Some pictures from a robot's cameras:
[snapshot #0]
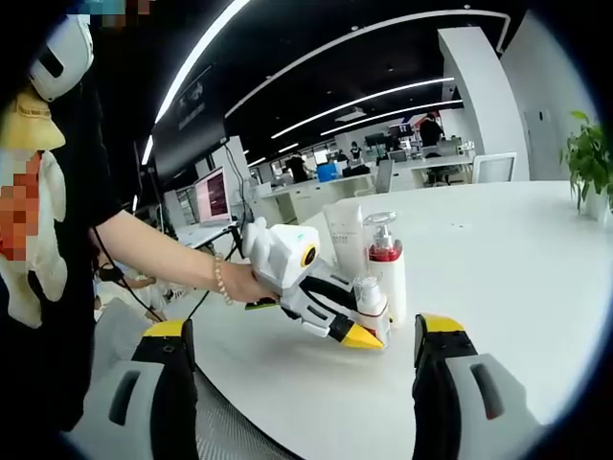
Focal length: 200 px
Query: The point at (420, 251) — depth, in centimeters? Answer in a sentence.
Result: The range from the camera to the point at (420, 251) is 42.4 cm.
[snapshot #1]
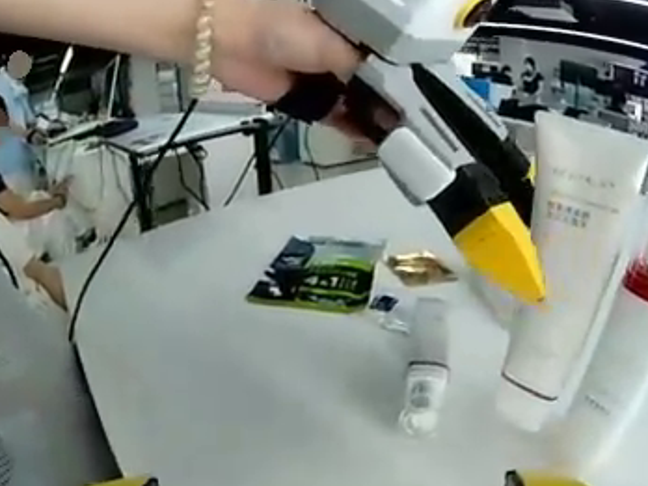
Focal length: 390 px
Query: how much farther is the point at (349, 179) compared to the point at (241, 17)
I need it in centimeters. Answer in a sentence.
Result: How much farther the point at (349, 179) is than the point at (241, 17) from the camera: 59.1 cm.
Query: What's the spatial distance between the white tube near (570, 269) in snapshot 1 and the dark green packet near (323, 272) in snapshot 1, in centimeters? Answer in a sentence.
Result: Going straight from the white tube near (570, 269) in snapshot 1 to the dark green packet near (323, 272) in snapshot 1 covers 27.0 cm.
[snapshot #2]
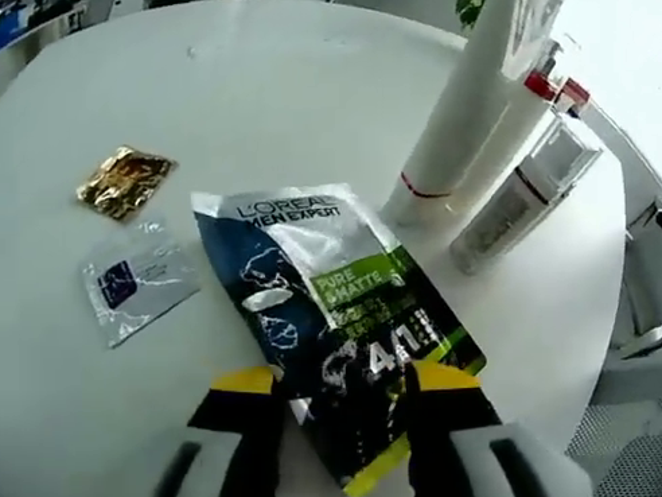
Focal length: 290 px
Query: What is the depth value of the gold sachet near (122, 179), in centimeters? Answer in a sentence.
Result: The gold sachet near (122, 179) lies at roughly 16.5 cm from the camera.
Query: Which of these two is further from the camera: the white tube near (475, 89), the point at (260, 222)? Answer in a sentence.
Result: Of the white tube near (475, 89) and the point at (260, 222), the one with the larger depth is the point at (260, 222).
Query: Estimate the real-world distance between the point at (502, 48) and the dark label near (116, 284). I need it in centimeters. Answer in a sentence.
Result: The real-world distance between the point at (502, 48) and the dark label near (116, 284) is approximately 23.2 cm.
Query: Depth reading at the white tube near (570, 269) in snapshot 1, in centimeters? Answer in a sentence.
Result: From the lens, the white tube near (570, 269) in snapshot 1 is about 17.3 cm away.
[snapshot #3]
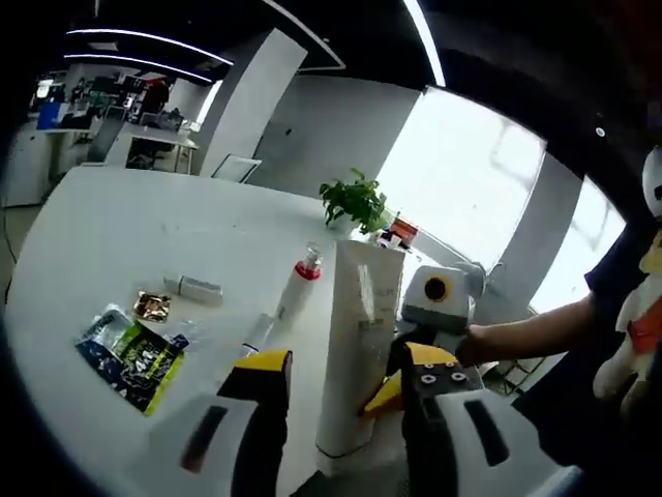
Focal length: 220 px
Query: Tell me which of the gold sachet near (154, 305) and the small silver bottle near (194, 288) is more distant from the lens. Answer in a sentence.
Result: In this photo, of the gold sachet near (154, 305) and the small silver bottle near (194, 288), the more distant one is the small silver bottle.
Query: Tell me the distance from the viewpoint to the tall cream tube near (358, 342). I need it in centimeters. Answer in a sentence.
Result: The camera's distance to the tall cream tube near (358, 342) comes out to 12.0 cm.
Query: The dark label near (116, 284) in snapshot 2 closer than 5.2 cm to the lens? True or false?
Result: false
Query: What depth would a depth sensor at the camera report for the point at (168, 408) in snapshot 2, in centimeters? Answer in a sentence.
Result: In camera coordinates, the point at (168, 408) in snapshot 2 has a depth of 10.4 cm.
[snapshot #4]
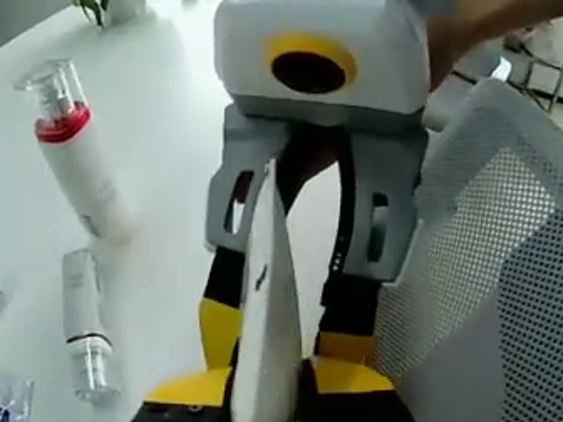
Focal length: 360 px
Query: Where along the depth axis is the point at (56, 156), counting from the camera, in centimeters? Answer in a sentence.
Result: The scene depth at the point at (56, 156) is 21.7 cm.
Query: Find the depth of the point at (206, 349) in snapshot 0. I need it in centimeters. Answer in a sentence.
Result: The depth of the point at (206, 349) in snapshot 0 is 31.3 cm.
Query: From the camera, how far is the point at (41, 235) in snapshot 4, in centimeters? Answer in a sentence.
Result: The distance between the lens and the point at (41, 235) in snapshot 4 is 30.4 cm.
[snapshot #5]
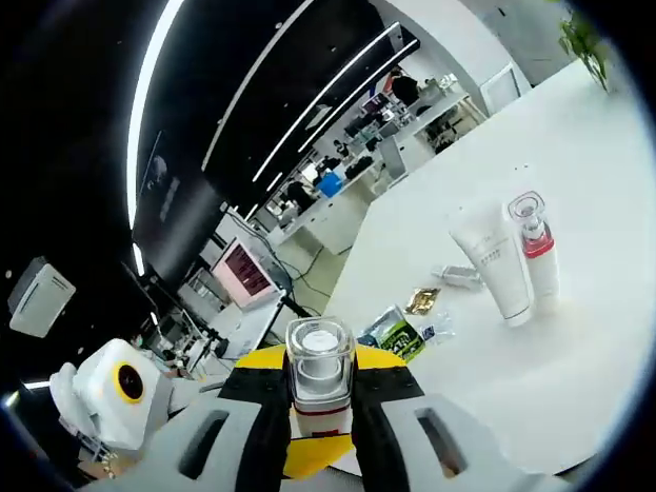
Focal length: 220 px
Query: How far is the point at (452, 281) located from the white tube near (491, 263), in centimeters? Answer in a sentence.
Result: The point at (452, 281) and the white tube near (491, 263) are 20.1 cm apart.
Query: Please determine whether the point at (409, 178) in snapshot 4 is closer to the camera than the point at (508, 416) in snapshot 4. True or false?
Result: true
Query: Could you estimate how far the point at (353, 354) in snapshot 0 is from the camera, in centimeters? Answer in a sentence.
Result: The point at (353, 354) in snapshot 0 is at a depth of 23.6 cm.
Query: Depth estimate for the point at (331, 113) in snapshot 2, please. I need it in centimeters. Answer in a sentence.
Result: From the lens, the point at (331, 113) in snapshot 2 is about 26.1 cm away.
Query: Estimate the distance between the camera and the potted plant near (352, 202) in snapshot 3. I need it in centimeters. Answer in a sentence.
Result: The potted plant near (352, 202) in snapshot 3 lies at roughly 107.2 cm from the camera.
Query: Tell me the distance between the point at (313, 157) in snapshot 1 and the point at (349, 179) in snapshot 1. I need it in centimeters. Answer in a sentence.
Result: The real-world distance between the point at (313, 157) in snapshot 1 and the point at (349, 179) in snapshot 1 is approximately 313.7 cm.
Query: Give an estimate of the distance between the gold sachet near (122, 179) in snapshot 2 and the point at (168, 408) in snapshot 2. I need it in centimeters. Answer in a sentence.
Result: The gold sachet near (122, 179) in snapshot 2 and the point at (168, 408) in snapshot 2 are 15.9 cm apart.
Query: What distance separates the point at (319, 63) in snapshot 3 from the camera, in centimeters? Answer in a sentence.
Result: The point at (319, 63) in snapshot 3 is at a depth of 269.3 cm.
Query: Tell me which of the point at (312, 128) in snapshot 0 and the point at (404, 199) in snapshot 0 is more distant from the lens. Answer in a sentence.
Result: Of the point at (312, 128) in snapshot 0 and the point at (404, 199) in snapshot 0, the one farther from the camera is the point at (312, 128) in snapshot 0.
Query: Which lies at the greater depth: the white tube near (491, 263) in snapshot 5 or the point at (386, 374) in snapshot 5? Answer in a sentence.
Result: In terms of distance to the camera, between the white tube near (491, 263) in snapshot 5 and the point at (386, 374) in snapshot 5 the larger belongs to the white tube near (491, 263) in snapshot 5.
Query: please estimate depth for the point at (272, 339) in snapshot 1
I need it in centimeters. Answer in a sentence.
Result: Along the camera's viewing axis, the point at (272, 339) in snapshot 1 is 31.7 cm out.
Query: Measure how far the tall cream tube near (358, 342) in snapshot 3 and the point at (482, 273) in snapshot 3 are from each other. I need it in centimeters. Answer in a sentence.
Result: Measured in 3D, the distance from the tall cream tube near (358, 342) in snapshot 3 to the point at (482, 273) in snapshot 3 is 16.5 cm.
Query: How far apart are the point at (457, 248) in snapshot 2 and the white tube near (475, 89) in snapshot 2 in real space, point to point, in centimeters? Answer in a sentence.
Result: The actual distance between the point at (457, 248) in snapshot 2 and the white tube near (475, 89) in snapshot 2 is close to 10.7 cm.
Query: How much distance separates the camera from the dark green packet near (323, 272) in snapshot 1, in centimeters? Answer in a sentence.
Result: The picture puts the dark green packet near (323, 272) in snapshot 1 at a depth of 41.0 cm.
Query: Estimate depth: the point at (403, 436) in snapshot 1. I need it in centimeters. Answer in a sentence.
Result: The point at (403, 436) in snapshot 1 is at a depth of 21.9 cm.
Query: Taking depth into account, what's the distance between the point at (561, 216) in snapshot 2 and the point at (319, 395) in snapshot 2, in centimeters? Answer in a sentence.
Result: The estimated distance from the point at (319, 395) in snapshot 2 to the point at (561, 216) in snapshot 2 is 35.5 cm.
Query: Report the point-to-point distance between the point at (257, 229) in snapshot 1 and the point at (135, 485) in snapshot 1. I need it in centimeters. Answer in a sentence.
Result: Measured in 3D, the distance from the point at (257, 229) in snapshot 1 to the point at (135, 485) in snapshot 1 is 46.6 cm.
